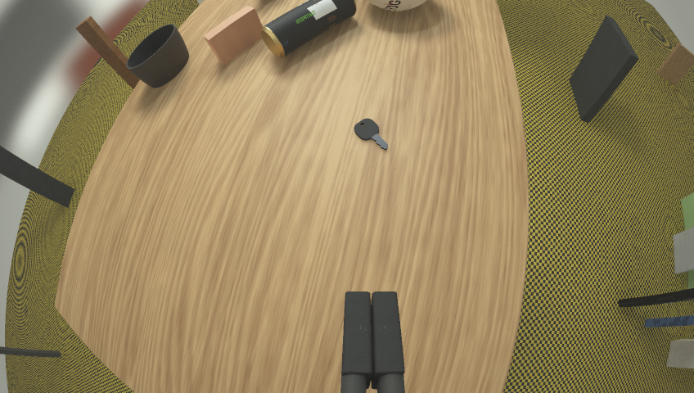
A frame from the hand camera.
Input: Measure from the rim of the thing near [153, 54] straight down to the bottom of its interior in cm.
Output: 5.7
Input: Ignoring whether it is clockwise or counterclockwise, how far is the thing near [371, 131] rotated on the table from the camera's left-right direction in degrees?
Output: 53
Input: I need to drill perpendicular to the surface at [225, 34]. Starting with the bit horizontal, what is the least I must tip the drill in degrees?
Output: 1
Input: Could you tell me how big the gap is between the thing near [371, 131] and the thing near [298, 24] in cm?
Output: 14.7
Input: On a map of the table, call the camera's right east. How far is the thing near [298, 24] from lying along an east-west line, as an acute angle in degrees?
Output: 41
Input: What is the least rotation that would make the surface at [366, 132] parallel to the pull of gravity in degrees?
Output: 90
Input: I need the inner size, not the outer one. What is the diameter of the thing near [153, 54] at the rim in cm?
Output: 10.4
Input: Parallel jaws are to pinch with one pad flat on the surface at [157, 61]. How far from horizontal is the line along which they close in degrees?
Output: 3
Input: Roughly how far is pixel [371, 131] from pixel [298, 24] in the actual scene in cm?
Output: 17.8
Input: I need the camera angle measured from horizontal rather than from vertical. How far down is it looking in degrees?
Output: 68
